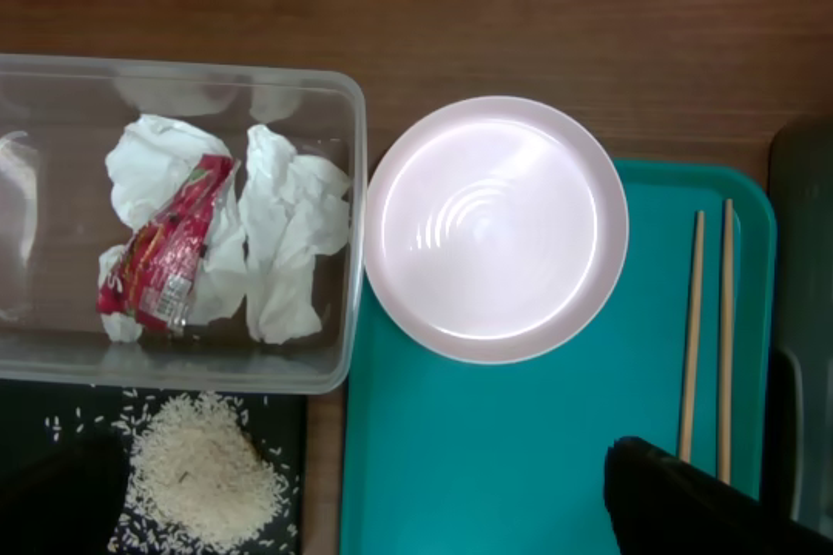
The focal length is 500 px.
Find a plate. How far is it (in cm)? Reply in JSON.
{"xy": [494, 228], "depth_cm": 37.2}
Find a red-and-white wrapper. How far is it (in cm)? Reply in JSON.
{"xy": [159, 253], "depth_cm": 33.9}
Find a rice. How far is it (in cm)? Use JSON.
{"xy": [204, 486], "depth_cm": 37.6}
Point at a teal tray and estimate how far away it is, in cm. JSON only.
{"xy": [492, 447], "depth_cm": 38.0}
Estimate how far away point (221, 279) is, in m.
0.360
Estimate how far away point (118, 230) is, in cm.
38.6
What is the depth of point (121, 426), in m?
0.382
